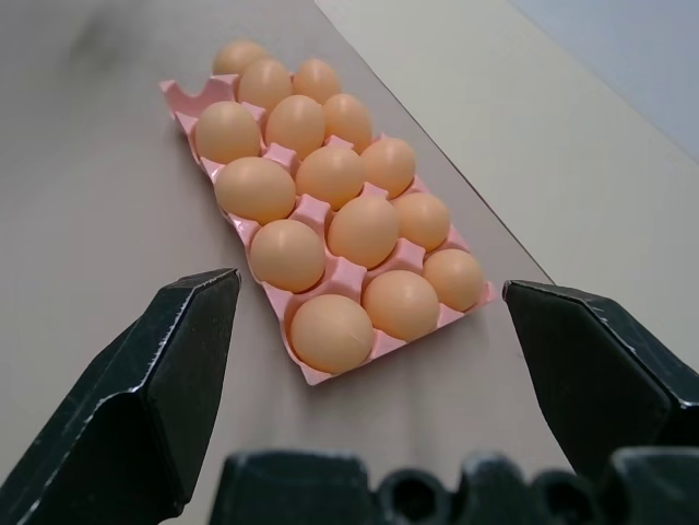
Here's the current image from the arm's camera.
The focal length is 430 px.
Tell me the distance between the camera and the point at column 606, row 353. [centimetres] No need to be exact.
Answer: ~7 cm
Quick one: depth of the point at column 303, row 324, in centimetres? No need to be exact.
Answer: ~21 cm
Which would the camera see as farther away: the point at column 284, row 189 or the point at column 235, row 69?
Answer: The point at column 235, row 69
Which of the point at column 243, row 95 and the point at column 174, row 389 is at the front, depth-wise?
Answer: The point at column 174, row 389
